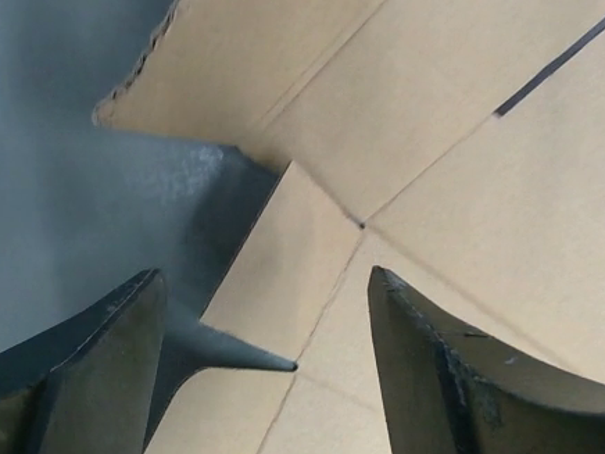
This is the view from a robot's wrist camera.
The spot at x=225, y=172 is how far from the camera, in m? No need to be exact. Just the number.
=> 0.18
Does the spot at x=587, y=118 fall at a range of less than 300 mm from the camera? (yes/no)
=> Yes.
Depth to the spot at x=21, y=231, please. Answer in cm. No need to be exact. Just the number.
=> 15
